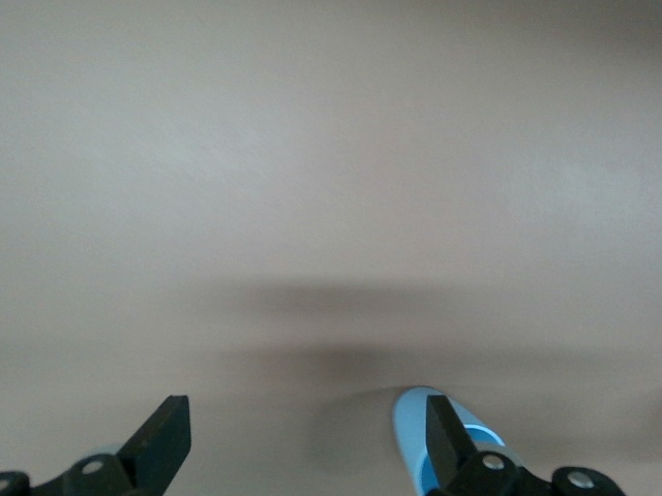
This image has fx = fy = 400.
Which is nearer to the camera, would you say: the point at (x=512, y=298) or the point at (x=347, y=30)? Answer in JSON.
=> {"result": "point at (x=347, y=30)"}
Using depth, how far is the point at (x=512, y=298) from the point at (x=170, y=292)? Give it in cm. Answer in JSON.
=> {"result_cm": 33.0}
20 cm — is the point at (x=125, y=304) closer than that to the camera? Answer in JSON.
=> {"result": false}
does the point at (x=170, y=292) sit further than 20 cm away from the lens
Answer in JSON.
=> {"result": true}
